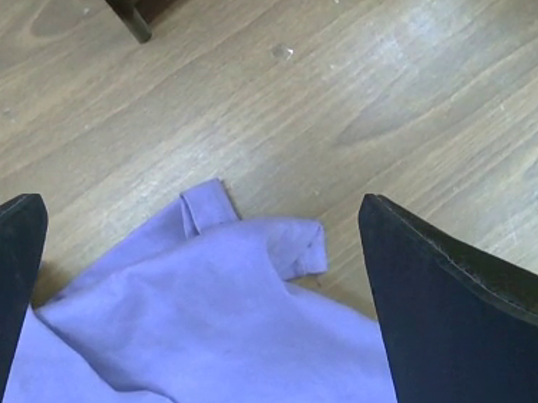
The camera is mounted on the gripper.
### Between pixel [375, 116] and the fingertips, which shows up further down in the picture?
The fingertips are further down in the picture.

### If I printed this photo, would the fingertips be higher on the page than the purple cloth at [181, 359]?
Yes.

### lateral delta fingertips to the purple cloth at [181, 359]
It's 14 mm to the left.

